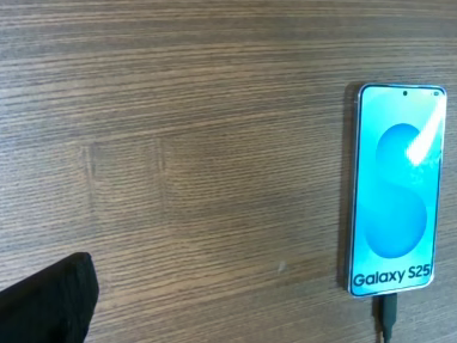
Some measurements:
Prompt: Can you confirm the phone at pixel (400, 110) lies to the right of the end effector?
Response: yep

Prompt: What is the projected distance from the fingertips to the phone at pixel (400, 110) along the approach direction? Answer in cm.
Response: 17.0 centimetres

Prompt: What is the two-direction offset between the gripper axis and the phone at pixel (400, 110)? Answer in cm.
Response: 7.6 centimetres right, then 2.6 centimetres down

